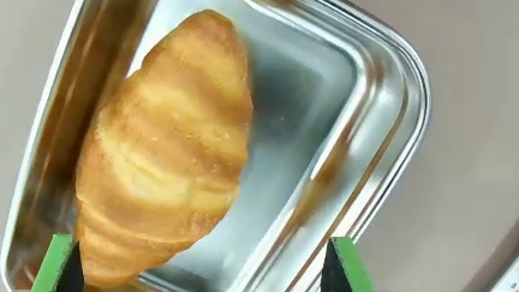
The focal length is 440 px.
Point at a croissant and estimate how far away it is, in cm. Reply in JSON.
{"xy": [165, 147], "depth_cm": 16.4}
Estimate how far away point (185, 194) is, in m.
0.168
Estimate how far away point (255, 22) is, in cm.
18.6
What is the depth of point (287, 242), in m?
0.202
